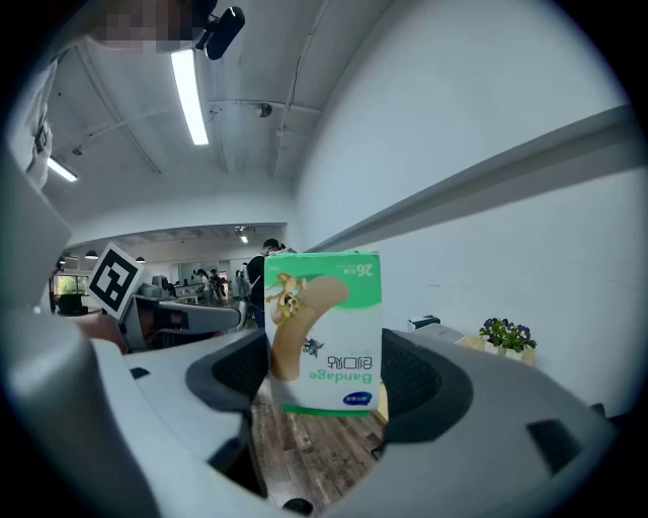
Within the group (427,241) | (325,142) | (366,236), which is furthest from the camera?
(325,142)

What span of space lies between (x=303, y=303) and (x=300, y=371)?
0.041 metres

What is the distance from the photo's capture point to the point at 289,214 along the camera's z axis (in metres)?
2.912

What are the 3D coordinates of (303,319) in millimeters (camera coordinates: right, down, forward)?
(-11, 35, 80)

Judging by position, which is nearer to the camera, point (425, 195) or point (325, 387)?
point (325, 387)

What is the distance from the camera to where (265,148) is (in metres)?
2.218

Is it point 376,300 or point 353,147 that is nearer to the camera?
point 376,300

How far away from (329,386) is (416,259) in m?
0.967

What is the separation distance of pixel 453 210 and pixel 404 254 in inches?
15.96

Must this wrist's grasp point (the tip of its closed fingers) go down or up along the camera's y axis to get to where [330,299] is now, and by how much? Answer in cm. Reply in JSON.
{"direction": "up", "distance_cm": 2.9}

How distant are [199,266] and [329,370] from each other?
5549 millimetres

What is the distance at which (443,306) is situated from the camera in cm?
68.8

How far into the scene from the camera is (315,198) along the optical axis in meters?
1.871

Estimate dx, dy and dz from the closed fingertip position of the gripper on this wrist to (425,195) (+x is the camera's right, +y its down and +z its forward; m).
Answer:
(0.543, -0.368, 0.572)

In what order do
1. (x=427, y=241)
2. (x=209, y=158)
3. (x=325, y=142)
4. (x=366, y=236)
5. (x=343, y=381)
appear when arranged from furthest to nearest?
1. (x=209, y=158)
2. (x=325, y=142)
3. (x=366, y=236)
4. (x=427, y=241)
5. (x=343, y=381)

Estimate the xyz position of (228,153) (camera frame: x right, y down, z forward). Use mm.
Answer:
(-1628, -1776, 2091)

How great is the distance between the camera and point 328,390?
0.071 metres

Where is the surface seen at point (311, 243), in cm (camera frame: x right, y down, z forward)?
(-16.5, -18.3, 216.7)

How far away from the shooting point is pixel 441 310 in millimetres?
698

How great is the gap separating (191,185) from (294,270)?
139.00 inches

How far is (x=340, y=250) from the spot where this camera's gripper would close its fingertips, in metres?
1.640

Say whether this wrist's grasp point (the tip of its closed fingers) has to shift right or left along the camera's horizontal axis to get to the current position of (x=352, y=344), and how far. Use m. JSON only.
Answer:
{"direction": "right", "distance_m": 0.023}

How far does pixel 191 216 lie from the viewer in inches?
87.49

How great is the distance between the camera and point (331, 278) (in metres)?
0.084

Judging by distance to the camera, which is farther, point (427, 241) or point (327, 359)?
point (427, 241)

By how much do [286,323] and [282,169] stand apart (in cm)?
315.3

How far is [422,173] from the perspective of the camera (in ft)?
1.945
